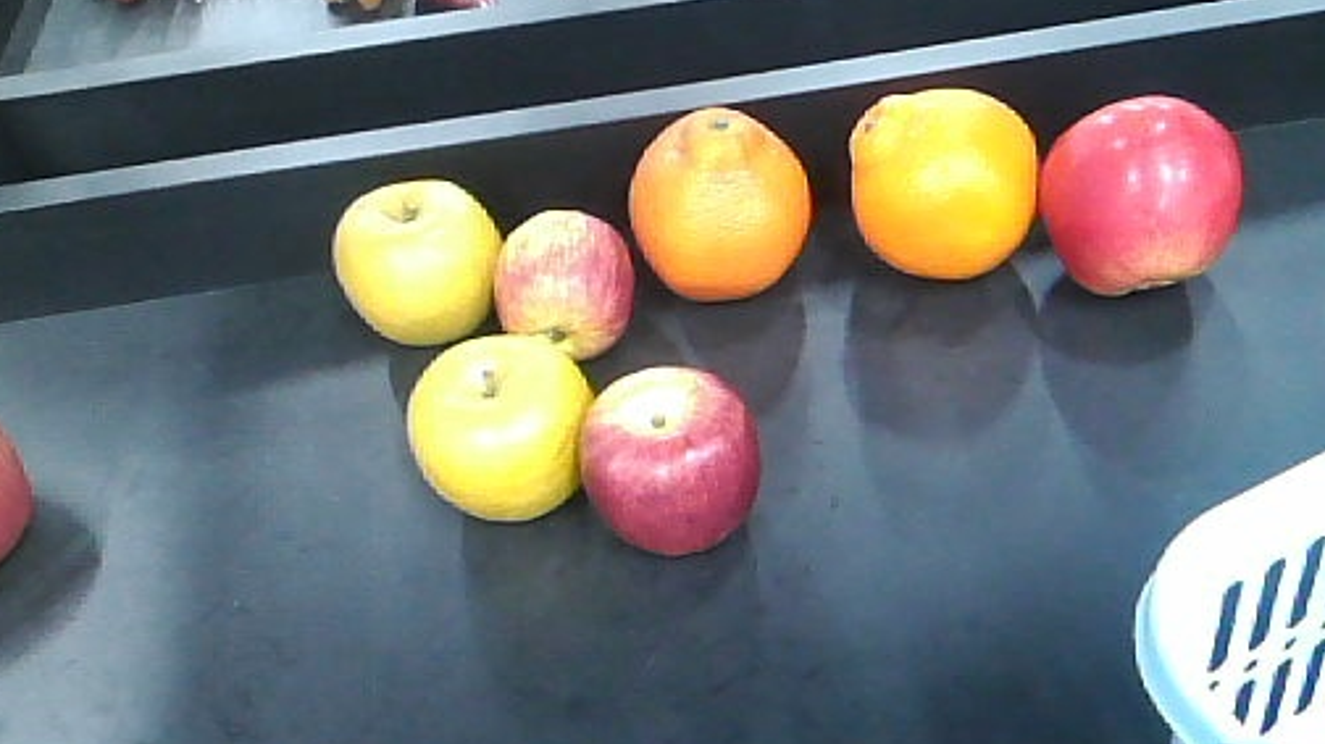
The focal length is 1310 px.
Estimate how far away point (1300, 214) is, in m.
0.695
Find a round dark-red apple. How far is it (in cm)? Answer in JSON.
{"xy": [1142, 182], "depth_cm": 59.7}
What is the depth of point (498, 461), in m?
0.552
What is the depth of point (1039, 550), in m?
0.563
